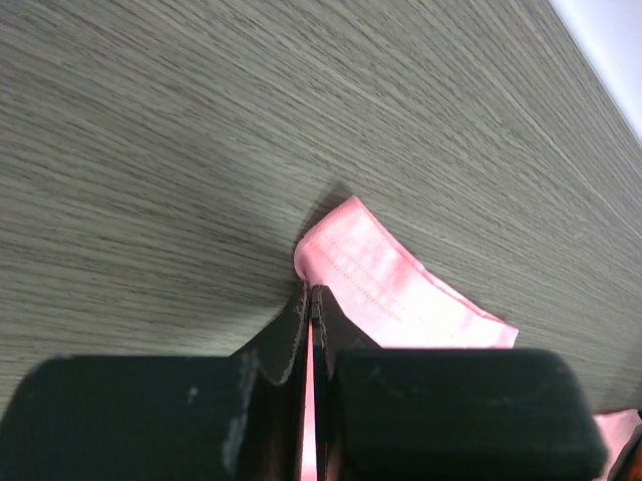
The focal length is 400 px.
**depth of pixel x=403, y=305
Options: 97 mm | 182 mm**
182 mm

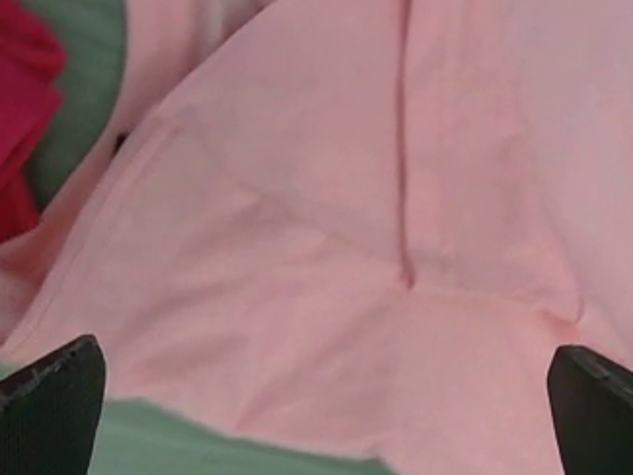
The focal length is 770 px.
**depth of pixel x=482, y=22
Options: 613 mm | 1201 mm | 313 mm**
313 mm

